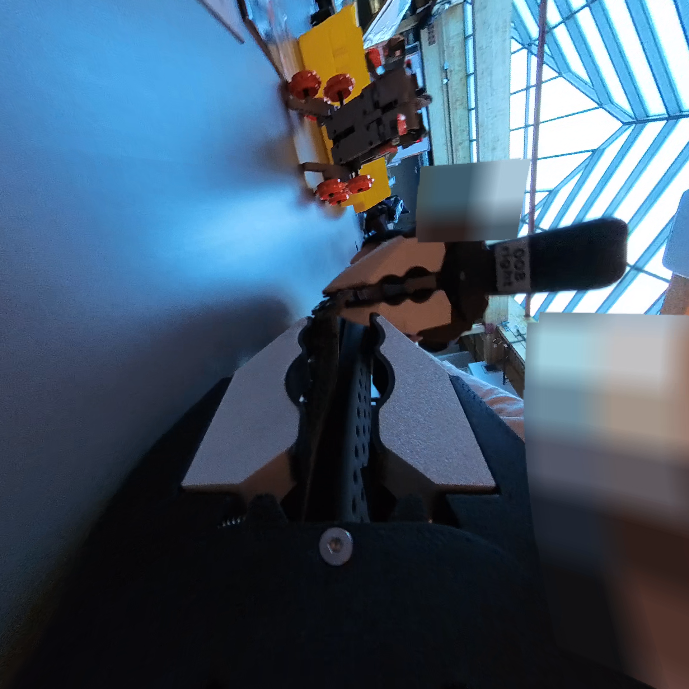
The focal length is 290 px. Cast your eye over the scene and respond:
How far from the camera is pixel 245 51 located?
23.0cm

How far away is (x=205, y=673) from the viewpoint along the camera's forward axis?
38 mm

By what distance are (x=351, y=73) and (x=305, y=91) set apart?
0.219 m

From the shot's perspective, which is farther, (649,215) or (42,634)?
(649,215)

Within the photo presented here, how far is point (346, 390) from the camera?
263mm

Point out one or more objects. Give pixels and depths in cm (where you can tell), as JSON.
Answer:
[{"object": "yellow box", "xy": [335, 48], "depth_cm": 47.6}, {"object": "black perforated strip", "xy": [357, 410]}]

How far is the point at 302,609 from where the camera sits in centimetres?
4.3

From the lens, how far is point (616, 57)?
4663 millimetres

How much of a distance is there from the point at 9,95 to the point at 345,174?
376 mm

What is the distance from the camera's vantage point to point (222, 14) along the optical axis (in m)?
0.193

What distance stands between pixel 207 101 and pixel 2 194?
0.138 metres

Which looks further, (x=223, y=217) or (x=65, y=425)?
(x=223, y=217)

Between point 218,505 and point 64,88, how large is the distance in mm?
120

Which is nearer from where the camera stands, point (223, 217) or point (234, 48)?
point (223, 217)

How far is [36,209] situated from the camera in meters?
0.069

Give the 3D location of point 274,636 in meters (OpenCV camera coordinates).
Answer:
(-0.010, 0.041, 0.041)

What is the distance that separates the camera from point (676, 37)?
3.943 meters

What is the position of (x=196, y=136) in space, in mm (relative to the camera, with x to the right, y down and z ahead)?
(-72, -101, 140)
